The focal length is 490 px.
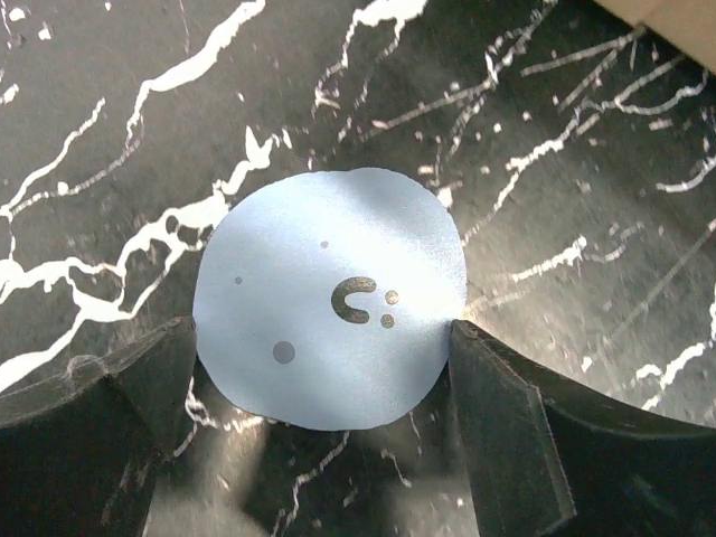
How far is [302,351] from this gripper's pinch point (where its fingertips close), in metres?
0.009

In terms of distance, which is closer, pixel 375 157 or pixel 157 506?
pixel 157 506

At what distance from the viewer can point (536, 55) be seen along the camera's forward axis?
164 millimetres

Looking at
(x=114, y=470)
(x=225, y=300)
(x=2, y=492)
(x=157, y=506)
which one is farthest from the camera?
(x=225, y=300)

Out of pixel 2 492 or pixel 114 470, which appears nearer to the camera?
pixel 2 492

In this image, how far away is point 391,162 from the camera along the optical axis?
159 mm

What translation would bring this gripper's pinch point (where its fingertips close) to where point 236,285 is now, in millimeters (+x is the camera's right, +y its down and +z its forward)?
(-27, -14, 3)

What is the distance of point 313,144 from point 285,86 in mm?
22

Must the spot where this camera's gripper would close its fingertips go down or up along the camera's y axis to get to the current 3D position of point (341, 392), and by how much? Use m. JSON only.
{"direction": "down", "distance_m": 0.019}

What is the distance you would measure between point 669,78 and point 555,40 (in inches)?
1.58

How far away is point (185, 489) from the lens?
0.486 ft

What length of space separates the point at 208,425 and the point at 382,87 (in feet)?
0.40

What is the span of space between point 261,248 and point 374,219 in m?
0.04

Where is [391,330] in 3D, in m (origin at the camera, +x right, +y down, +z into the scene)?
(0.010, 0.019, 0.152)

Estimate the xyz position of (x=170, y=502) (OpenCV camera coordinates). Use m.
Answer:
(-0.058, 0.073, 0.148)

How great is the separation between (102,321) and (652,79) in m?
0.20

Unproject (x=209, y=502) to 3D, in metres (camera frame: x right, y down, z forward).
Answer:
(-0.046, 0.073, 0.148)

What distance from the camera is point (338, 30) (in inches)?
6.39

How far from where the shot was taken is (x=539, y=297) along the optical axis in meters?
0.16

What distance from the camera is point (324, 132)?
0.16m

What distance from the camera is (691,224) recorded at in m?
0.16

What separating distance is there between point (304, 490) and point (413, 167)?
108 millimetres

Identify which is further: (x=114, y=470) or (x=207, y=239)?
(x=207, y=239)

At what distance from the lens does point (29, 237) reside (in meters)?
0.15

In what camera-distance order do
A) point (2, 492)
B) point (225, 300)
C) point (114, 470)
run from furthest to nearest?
point (225, 300) > point (114, 470) > point (2, 492)

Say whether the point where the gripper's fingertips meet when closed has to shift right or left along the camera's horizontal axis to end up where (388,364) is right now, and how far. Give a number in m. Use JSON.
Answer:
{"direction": "right", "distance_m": 0.021}

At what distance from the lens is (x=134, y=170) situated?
15.6 cm
